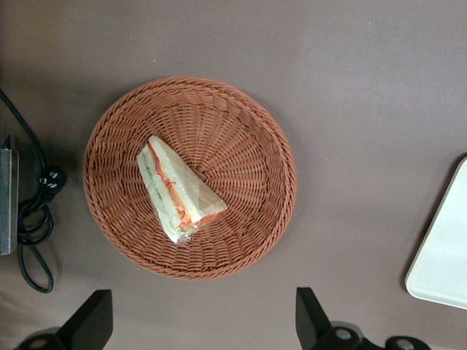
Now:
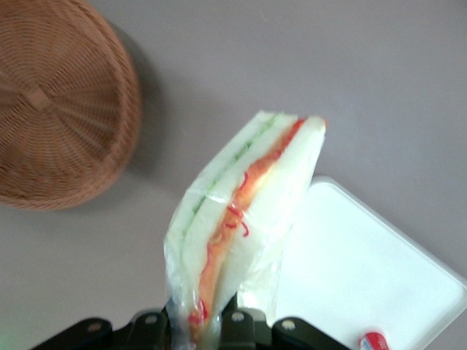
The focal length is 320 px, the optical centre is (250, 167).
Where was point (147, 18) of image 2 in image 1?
[256, 69]
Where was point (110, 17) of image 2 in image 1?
[224, 82]
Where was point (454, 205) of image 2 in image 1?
out of view
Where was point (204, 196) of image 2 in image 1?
moved
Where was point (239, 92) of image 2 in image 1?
[361, 101]
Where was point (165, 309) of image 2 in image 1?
on the gripper
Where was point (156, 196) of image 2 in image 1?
[313, 224]
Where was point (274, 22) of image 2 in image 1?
[375, 21]
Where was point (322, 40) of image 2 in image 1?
[428, 18]
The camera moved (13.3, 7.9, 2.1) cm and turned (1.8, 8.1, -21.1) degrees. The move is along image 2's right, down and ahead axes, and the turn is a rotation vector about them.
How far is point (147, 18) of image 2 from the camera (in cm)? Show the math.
Same point in image 1: (256, 69)
Lens distortion: small
Without the rotation = (256, 69) rotated by (-1.8, -8.1, 21.1) degrees = (245, 80)
Shift in x = 245 − 147 = 98 px
Pixels from centre = 245 − 250 = -5 px
Depth = (focal length × move right − pixels from centre × move ahead) ÷ shift = (320 × 13.3 − (-5) × 2.1) ÷ 98 = (4256 − (-10.5)) ÷ 98 = 4266.5 ÷ 98 = 43.5 cm
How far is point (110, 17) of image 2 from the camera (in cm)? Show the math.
Same point in image 1: (224, 82)
Lens distortion: small
Without the rotation = (224, 82) rotated by (-1.8, -8.1, 21.1) degrees = (210, 79)
Shift in x = 210 − 110 = 100 px
Pixels from centre = 210 − 250 = -40 px
Depth = (focal length × move right − pixels from centre × move ahead) ÷ shift = (320 × 13.3 − (-40) × 2.1) ÷ 100 = (4256 − (-84)) ÷ 100 = 4340 ÷ 100 = 43.4 cm
